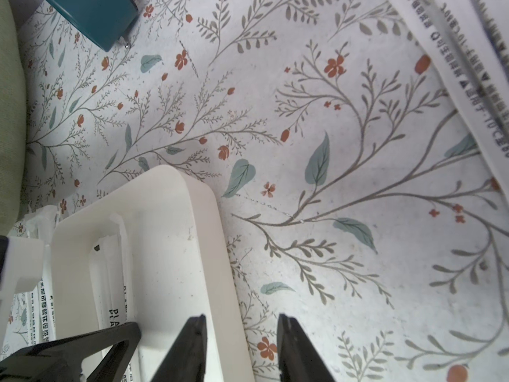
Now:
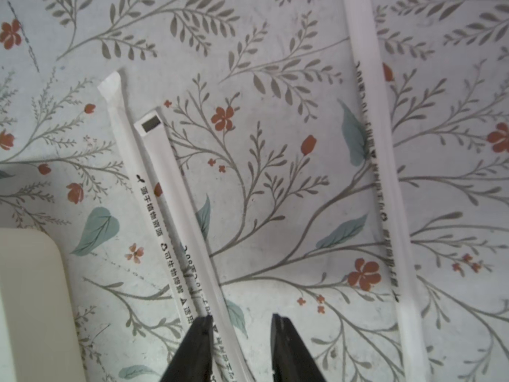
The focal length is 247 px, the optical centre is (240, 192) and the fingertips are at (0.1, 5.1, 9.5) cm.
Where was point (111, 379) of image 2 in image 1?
[255, 295]
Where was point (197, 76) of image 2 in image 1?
[309, 41]
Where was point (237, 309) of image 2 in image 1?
[364, 227]
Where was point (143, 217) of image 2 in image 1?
[273, 160]
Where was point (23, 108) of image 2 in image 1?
[189, 103]
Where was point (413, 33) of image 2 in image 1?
out of view
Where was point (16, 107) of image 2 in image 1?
[185, 104]
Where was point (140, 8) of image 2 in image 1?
[262, 10]
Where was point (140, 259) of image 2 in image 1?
[273, 194]
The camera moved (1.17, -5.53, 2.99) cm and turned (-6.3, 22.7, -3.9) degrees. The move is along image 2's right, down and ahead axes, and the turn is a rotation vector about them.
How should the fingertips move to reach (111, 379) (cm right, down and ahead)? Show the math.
In image 1: (255, 295)
Lens distortion: small
With the camera's turn undone = (255, 295) rotated by (6.3, -22.7, 3.9) degrees = (149, 267)
Parallax in y = 267 - 379 = -112 px
Pixels from centre = 267 - 192 = 75 px
Depth = (focal length * move down - pixels from centre * move ahead) / parallax = (247 * (-5.53) - 75 * 2.99) / (-112) = (-1365.91 - 224.25) / (-112) = -1590.16 / (-112) = 14.2 cm
Right of the camera ≈ -7.4 cm
Down from the camera ≈ 10.1 cm
From the fingertips = (right, down, depth) - fingertips = (-7.4, 10.1, 14.2) - (0.1, 5.1, 9.5) = (-7.5, 5.0, 4.7) cm
Is that point where the fingertips would close? no
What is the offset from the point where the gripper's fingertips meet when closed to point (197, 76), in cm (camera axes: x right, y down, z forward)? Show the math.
In image 1: (309, 41)
Lens distortion: small, but non-square pixels can throw off triangulation
Estimated depth ≈ 13.8 cm
Right of the camera ≈ -2.4 cm
Down from the camera ≈ -6.1 cm
From the fingertips = (right, down, depth) - fingertips = (-2.4, -6.1, 13.8) - (0.1, 5.1, 9.5) = (-2.5, -11.2, 4.3) cm
Is that point where the fingertips would close? no
